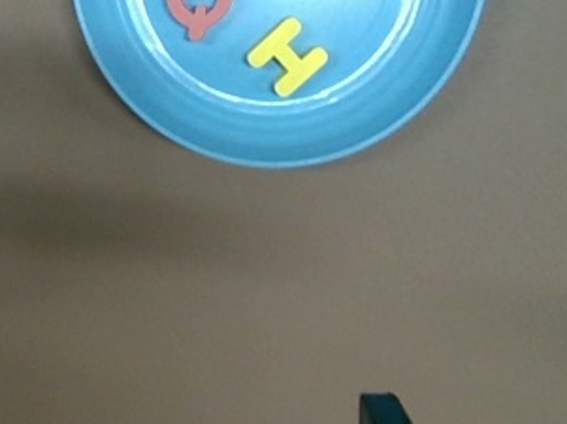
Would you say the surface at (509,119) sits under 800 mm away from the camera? Yes.
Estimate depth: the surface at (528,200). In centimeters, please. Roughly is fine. 41 cm.
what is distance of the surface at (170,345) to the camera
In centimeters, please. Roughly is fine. 41 cm.
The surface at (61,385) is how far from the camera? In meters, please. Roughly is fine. 0.41 m.
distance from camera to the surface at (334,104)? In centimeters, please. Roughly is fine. 37 cm.
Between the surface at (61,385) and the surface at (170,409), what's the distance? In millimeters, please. 63 mm.
